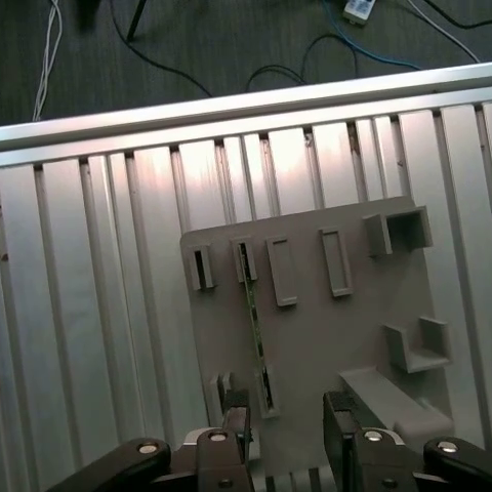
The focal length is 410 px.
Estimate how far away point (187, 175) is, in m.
0.356
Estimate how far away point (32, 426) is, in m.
0.343
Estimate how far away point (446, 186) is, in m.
0.366
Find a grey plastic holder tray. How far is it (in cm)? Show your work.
Pixel: (349, 323)
Edge pixels: (199, 359), (435, 319)
Apparent span = sqrt((435 - 199)**2 + (359 - 319)**2) = 239 px
Physical span ~ 20.1 cm
Depth = focal length * physical span / apparent span = 410 * 20.1 / 239 = 34.5 cm
